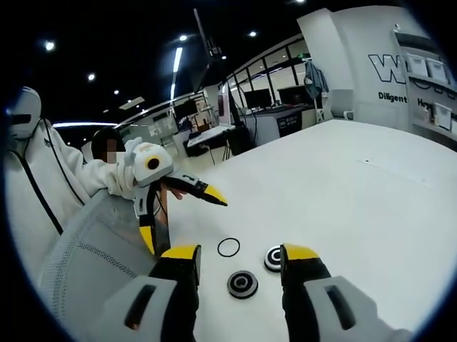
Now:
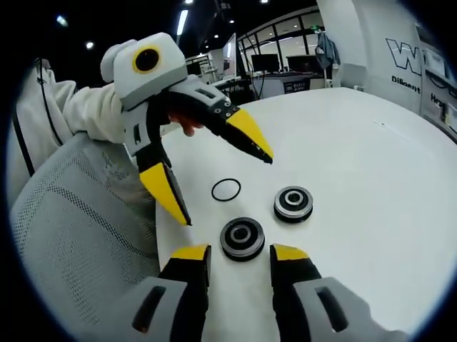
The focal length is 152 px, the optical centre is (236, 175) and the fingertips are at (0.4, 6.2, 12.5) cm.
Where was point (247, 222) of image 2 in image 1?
[245, 274]
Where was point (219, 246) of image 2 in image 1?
[226, 289]
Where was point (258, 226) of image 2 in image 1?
[253, 277]
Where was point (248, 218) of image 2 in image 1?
[246, 271]
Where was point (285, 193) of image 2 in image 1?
[271, 251]
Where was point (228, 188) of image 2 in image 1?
[230, 246]
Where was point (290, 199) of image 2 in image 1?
[275, 257]
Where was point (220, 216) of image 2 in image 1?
[225, 268]
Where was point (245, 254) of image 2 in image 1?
[245, 294]
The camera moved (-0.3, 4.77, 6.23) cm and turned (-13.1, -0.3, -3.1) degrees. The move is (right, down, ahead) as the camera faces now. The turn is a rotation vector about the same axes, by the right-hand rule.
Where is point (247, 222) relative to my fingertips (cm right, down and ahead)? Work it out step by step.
Match in image 1: (245, 274)
Lens distortion: too large to triangulate
Estimated depth ≈ 14.0 cm
Right of the camera ≈ 1.1 cm
Down from the camera ≈ 4.5 cm
Offset = (right, down, depth) - fingertips = (1.1, 4.5, 14.0) - (0.4, 6.2, 12.5) = (0.7, -1.7, 1.5) cm
Between the fingers? maybe
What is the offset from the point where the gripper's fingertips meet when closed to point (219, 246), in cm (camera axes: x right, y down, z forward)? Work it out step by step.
Match in image 1: (226, 289)
Lens distortion: too large to triangulate
Estimated depth ≈ 14.5 cm
Right of the camera ≈ -1.7 cm
Down from the camera ≈ 7.4 cm
Offset = (right, down, depth) - fingertips = (-1.7, 7.4, 14.5) - (0.4, 6.2, 12.5) = (-2.1, 1.2, 2.0) cm
Between the fingers? no
